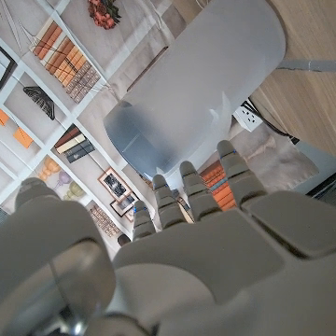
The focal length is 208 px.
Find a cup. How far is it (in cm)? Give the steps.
Pixel: (206, 84)
Opposite edges: (164, 52), (232, 114)
Apparent span = sqrt((232 - 164)^2 + (114 - 52)^2) = 92 px
Real span ≈ 12.8 cm
Distance = focal length * real span / apparent span = 208 * 12.8 / 92 = 28.9 cm
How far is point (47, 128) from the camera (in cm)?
66.3
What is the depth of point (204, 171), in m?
0.729
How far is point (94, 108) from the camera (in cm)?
63.6
